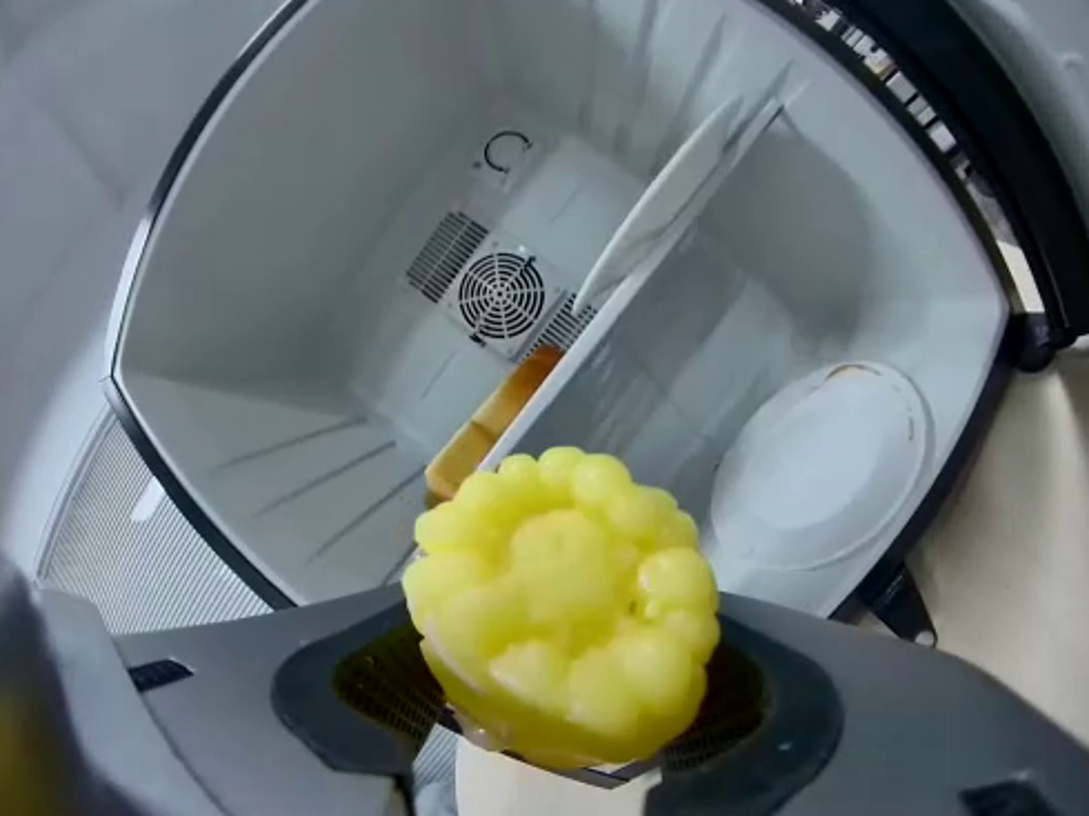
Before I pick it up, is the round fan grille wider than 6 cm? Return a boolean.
true

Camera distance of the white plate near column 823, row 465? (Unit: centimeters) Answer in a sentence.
The camera is 16 cm from the white plate near column 823, row 465.

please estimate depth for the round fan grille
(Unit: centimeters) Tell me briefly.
About 28 cm from the camera.

